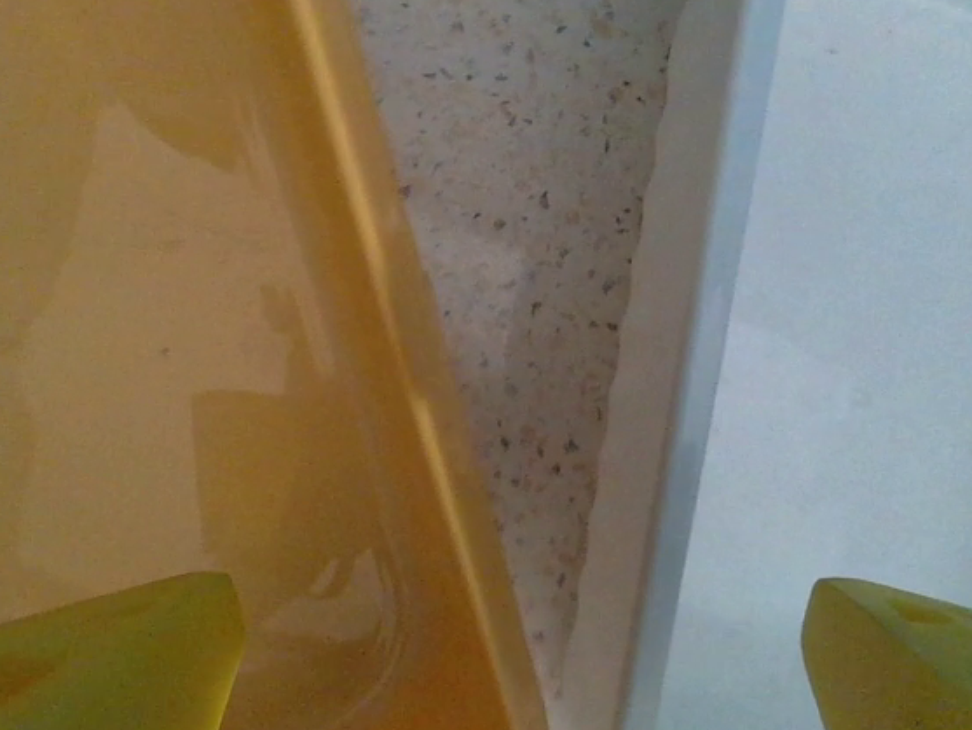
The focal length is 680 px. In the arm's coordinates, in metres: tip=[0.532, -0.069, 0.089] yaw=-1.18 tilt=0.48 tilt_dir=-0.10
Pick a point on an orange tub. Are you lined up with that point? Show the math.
Orange tub: at (163, 292)
Where the gripper would land: (452, 492)
Offset right in the picture ≈ -0.062 m
Offset up in the picture ≈ 0.046 m
Picture right, in the arm's axes = (cos(yaw), sin(yaw)) = (cos(-1.18), sin(-1.18)) = (0.381, -0.925)
Picture up, in the arm's axes = (-sin(yaw), cos(yaw)) = (0.925, 0.381)
Move = offset right × picture right + offset up × picture up = -0.062 × (0.381, -0.925) + 0.046 × (0.925, 0.381) = (0.019, 0.075) m
Target = tip + move = (0.532, -0.069) + (0.019, 0.075) = (0.551, 0.006) m
Length of the move = √(0.019² + 0.075²) = 0.077 m
Lined up (within 0.02 m)? 0.077 ≥ 0.02, so no
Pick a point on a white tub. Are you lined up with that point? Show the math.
White tub: at (896, 292)
Where the gripper would land: (452, 492)
Offset right in the picture ≈ 0.115 m
Offset up in the picture ≈ 0.048 m
Picture right, in the arm's axes = (cos(yaw), sin(yaw)) = (cos(-1.18), sin(-1.18)) = (0.381, -0.925)
Picture up, in the arm's axes = (-sin(yaw), cos(yaw)) = (0.925, 0.381)
Move = offset right × picture right + offset up × picture up = 0.115 × (0.381, -0.925) + 0.048 × (0.925, 0.381) = (0.088, -0.088) m
Target = tip + move = (0.532, -0.069) + (0.088, -0.088) = (0.620, -0.157) m
Length of the move = √(0.088² + (-0.088)²) = 0.124 m
Lined up (within 0.02 m)? 0.124 ≥ 0.02, so no
